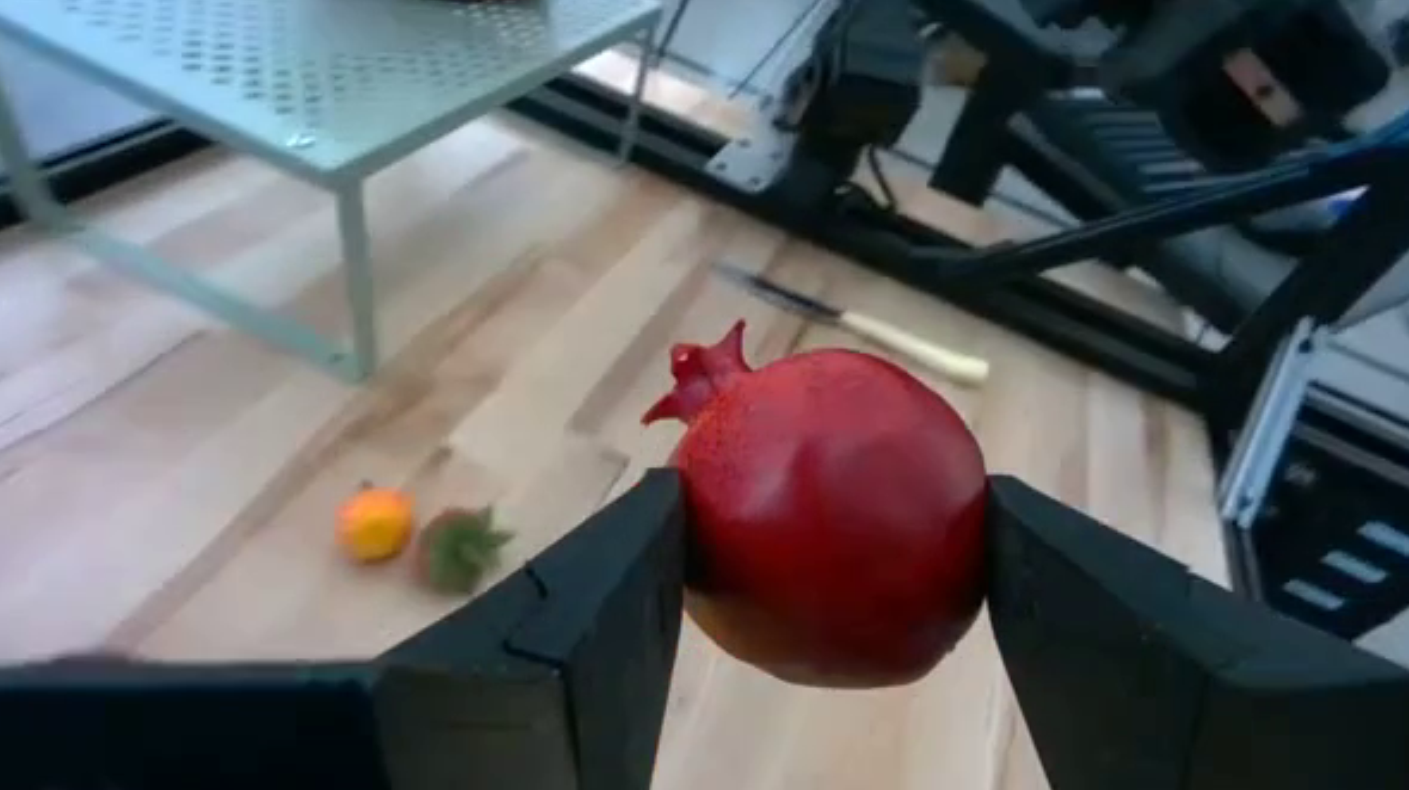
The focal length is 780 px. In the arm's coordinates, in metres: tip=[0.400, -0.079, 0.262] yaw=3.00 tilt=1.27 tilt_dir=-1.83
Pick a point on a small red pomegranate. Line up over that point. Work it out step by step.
Small red pomegranate: at (827, 457)
Where the gripper would land: (833, 504)
Error right in the picture: about -0.007 m
Error up in the picture: about -0.006 m, after correcting for the viewing angle (in raw pixels, the point is above the landing spot)
Picture right, in the arm's axes = (cos(yaw), sin(yaw)) = (cos(3.00), sin(3.00)) = (-0.990, 0.141)
Picture up, in the arm's axes = (-sin(yaw), cos(yaw)) = (-0.141, -0.990)
Move = error right * picture right + error up * picture up = -0.007 * (-0.990, 0.141) + (-0.006) * (-0.141, -0.990) = (0.008, 0.005) m
Goal = tip + move = (0.400, -0.079) + (0.008, 0.005) = (0.408, -0.074) m
Length of the move = sqrt(0.008^2 + 0.005^2) = 0.009 m
Lined up already (within 0.02 m)? 0.009 < 0.02, so yes
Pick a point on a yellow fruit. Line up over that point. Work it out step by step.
Yellow fruit: at (376, 528)
Where the gripper would land: (833, 504)
Error right in the picture: about -0.106 m
Error up in the picture: about 0.140 m, after correcting for the viewing angle (in raw pixels, the point is below the landing spot)
Picture right, in the arm's axes = (cos(yaw), sin(yaw)) = (cos(3.00), sin(3.00)) = (-0.990, 0.141)
Picture up, in the arm's axes = (-sin(yaw), cos(yaw)) = (-0.141, -0.990)
Move = error right * picture right + error up * picture up = -0.106 * (-0.990, 0.141) + 0.140 * (-0.141, -0.990) = (0.085, -0.154) m
Goal = tip + move = (0.400, -0.079) + (0.085, -0.154) = (0.485, -0.233) m
Length of the move = sqrt(0.085^2 + (-0.154)^2) = 0.176 m
Lined up already (within 0.02 m)? 0.176 >= 0.02, so no
